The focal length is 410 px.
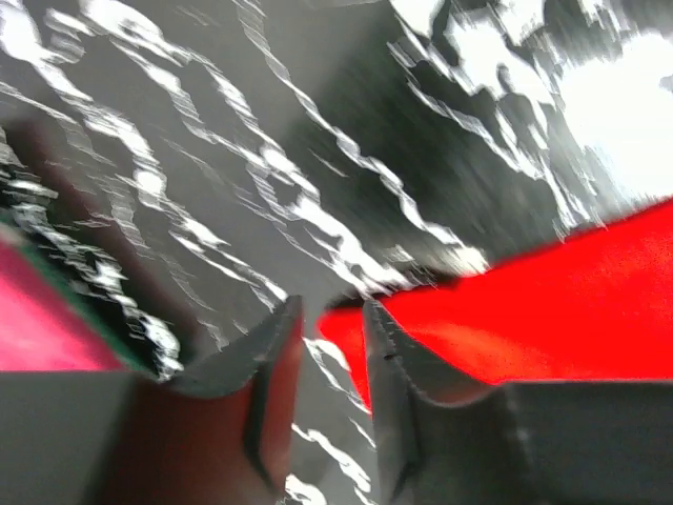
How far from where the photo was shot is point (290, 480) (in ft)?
0.95

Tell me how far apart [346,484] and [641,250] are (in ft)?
0.73

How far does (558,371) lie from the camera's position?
0.19 metres

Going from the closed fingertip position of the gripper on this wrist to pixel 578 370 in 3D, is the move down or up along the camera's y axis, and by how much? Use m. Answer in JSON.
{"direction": "down", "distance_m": 0.033}

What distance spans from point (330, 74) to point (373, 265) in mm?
88

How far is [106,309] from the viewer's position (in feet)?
0.93

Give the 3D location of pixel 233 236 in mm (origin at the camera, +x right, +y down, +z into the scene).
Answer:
(-56, -11, 222)

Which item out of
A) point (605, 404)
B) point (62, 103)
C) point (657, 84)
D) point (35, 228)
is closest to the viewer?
point (605, 404)

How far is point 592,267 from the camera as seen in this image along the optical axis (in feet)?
0.55

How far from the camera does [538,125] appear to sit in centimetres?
15.3

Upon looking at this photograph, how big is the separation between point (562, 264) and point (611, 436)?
0.512 ft

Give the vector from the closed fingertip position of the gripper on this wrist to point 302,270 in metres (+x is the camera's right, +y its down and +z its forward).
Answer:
(-0.017, -0.012, 0.066)

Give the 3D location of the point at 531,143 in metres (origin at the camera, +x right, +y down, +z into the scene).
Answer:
(0.074, -0.043, 0.156)

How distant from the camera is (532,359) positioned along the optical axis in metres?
0.19

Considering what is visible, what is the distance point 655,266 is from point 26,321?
1.063 feet

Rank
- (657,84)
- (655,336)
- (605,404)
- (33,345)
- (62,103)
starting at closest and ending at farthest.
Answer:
(605,404), (657,84), (655,336), (62,103), (33,345)

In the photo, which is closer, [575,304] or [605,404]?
[605,404]

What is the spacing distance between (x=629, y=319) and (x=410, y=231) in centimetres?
9.8

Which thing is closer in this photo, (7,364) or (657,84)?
(657,84)

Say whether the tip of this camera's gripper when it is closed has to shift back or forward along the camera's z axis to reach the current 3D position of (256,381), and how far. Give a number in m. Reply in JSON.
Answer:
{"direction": "back", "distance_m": 0.074}

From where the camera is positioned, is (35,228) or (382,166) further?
(35,228)

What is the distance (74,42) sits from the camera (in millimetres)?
208

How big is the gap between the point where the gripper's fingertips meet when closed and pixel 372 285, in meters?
0.06

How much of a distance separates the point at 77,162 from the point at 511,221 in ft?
0.79

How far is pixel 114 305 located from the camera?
0.912 ft

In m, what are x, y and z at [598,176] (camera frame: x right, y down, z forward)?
(0.098, -0.030, 0.153)

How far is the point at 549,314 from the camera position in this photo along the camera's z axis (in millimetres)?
180
